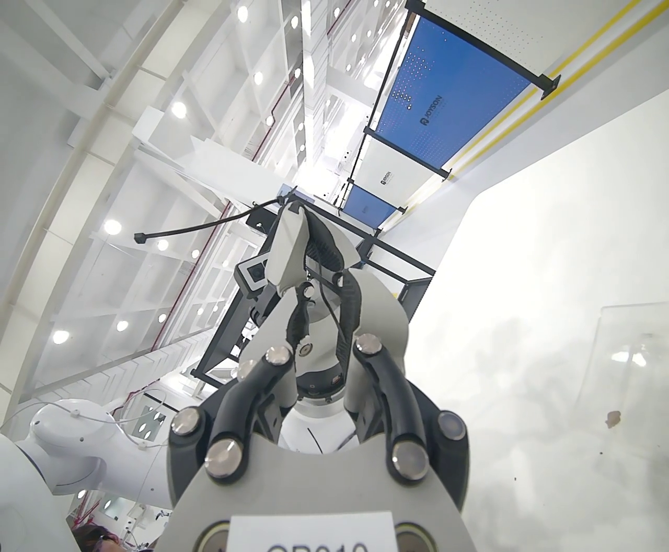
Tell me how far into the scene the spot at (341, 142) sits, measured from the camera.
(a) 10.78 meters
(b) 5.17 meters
b
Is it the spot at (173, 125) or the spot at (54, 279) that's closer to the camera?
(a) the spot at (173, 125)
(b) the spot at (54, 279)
b
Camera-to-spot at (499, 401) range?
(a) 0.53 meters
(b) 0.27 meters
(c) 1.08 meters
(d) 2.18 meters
b
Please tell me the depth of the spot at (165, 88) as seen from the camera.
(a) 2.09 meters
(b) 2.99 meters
a
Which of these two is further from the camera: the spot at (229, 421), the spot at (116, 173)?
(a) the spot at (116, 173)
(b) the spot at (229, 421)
a
